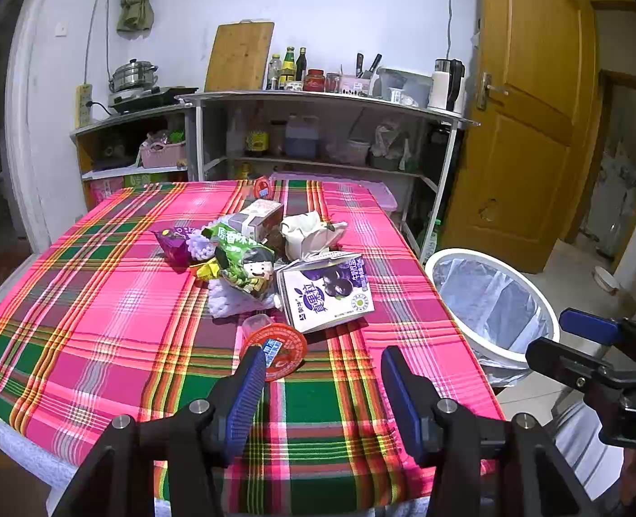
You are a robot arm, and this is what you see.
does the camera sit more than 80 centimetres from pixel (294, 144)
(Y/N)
Y
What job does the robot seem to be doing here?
It seems to be clearing a pile of packaging and wrappers off the table, probably into the bin beside it.
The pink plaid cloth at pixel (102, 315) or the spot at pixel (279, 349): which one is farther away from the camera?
the pink plaid cloth
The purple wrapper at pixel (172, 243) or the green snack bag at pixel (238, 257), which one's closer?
the green snack bag
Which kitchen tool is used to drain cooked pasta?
A colander
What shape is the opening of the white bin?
The bin's opening is round.
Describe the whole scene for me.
A table with a bright plaid cloth stands in a kitchen area, with a pile of boxes and crumpled wrappers on it. Dark gripper jaws reach in from the bottom and right edges. Behind the table are metal shelves with bottles, containers and a cutting board, and a wooden door and a lined white bin are on the right.
